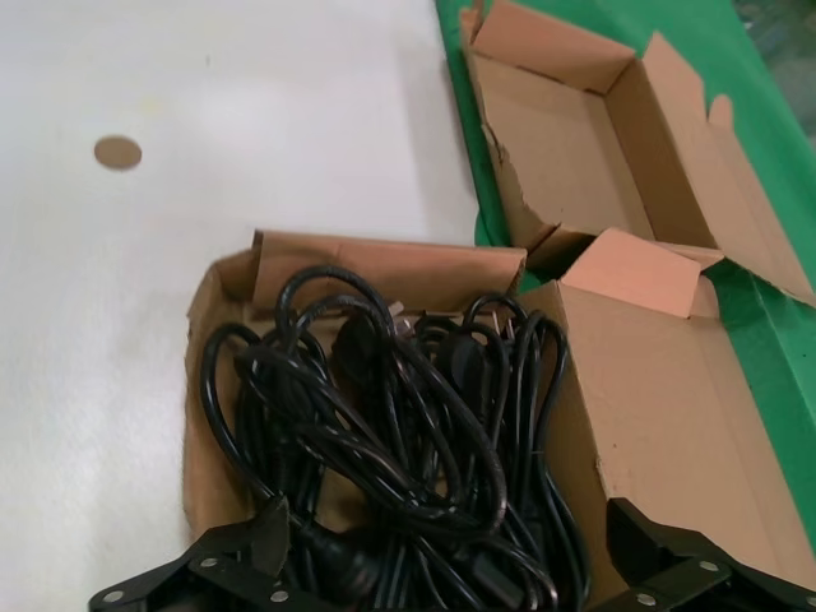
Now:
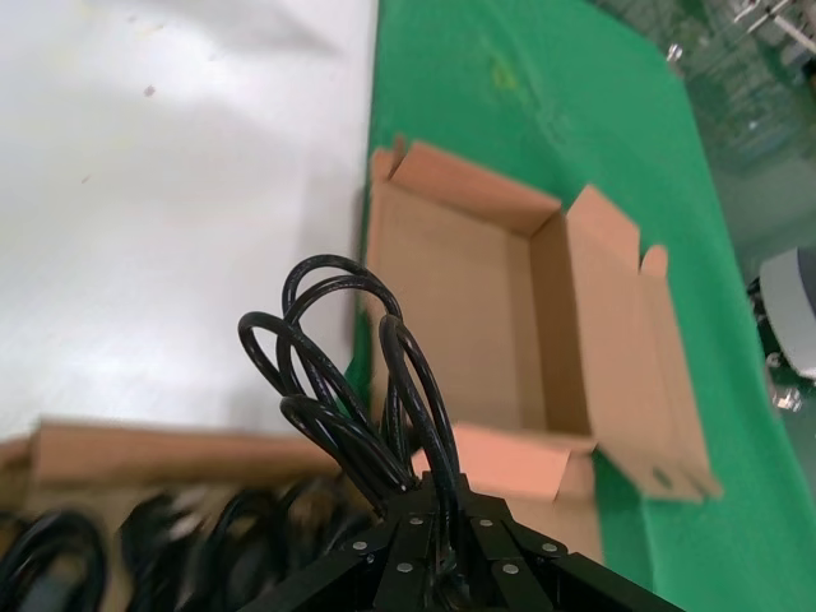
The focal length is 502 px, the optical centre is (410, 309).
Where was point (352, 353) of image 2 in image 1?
[477, 201]
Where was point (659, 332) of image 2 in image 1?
[739, 176]
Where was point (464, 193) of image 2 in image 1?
[543, 50]
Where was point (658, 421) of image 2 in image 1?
[759, 251]
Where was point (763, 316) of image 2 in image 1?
hidden
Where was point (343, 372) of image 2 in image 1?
[475, 218]
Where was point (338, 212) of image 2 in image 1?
[431, 80]
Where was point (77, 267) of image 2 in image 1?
[221, 135]
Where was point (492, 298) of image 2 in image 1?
[586, 150]
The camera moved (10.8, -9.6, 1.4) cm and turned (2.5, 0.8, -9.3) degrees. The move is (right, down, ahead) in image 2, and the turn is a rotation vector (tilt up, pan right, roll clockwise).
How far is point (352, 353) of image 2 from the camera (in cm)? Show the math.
Match in image 1: (477, 201)
Lens distortion: small
Corrected for the turn = (477, 201) rotated by (-2.5, -0.8, 9.3) degrees = (484, 235)
Shift in x = 484 - 352 = 132 px
Pixels from centre = 484 - 410 = 74 px
Depth = (focal length × move right - pixels from centre × move ahead) / shift = (502 × 10.8 - 74 × 1.4) / 132 = (5421.6 - 103.6) / 132 = 5318 / 132 = 40.3 cm
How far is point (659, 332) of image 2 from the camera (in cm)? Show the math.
Match in image 1: (739, 176)
Lens distortion: small
Corrected for the turn = (739, 176) rotated by (-2.5, -0.8, 9.3) degrees = (742, 253)
Shift in x = 742 - 659 = 83 px
Pixels from centre = 742 - 410 = 332 px
Depth = (focal length × move right - pixels from centre × move ahead) / shift = (502 × 10.8 - 332 × 1.4) / 83 = (5421.6 - 464.8) / 83 = 4956.8 / 83 = 59.7 cm
